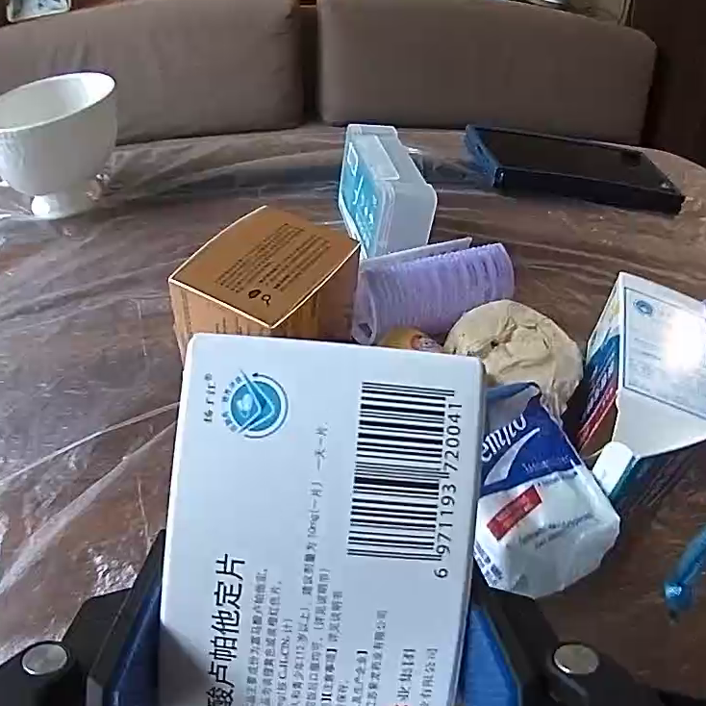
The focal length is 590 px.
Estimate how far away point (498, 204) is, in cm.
33.2
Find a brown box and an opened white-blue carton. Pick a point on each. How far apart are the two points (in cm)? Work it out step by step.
Brown box: pixel (264, 281), depth ≈ 19.7 cm
Opened white-blue carton: pixel (647, 377), depth ≈ 18.8 cm
Offset in the image plane ≈ 14.1 cm
Depth offset = 19.7 - 18.8 = 0.9 cm
Straight-line distance = sqrt(offset in the image plane^2 + depth offset^2) = sqrt(14.1^2 + 0.9^2) = 14.1 cm
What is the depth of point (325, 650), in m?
0.094
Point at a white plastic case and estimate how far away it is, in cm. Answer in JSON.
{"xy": [390, 189], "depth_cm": 24.3}
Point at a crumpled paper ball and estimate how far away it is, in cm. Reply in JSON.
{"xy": [515, 348], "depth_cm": 22.1}
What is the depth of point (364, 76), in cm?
121.8
